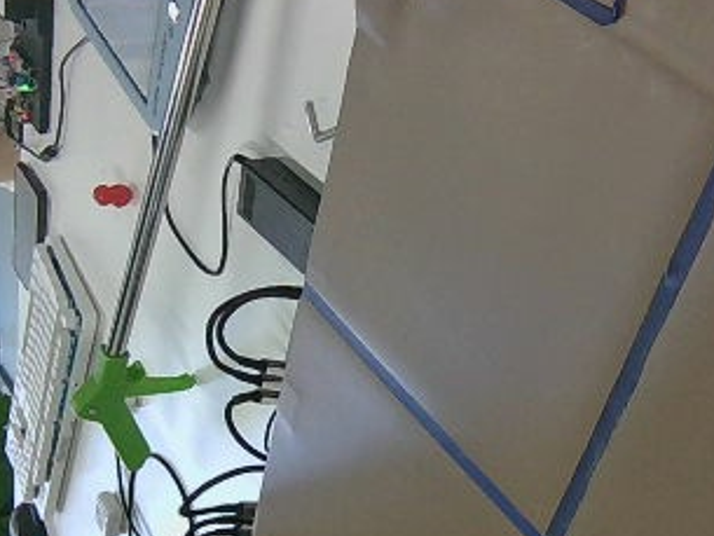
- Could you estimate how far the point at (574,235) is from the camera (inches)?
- Approximately 19.5 inches.
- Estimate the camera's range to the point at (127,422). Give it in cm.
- Estimated at 100.2 centimetres.
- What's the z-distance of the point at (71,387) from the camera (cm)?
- 127.4 centimetres from the camera.
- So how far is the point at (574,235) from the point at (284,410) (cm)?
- 30.8 centimetres or so.
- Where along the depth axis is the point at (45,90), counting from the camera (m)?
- Somewhere near 1.184 metres.
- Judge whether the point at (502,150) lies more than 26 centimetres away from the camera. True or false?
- true
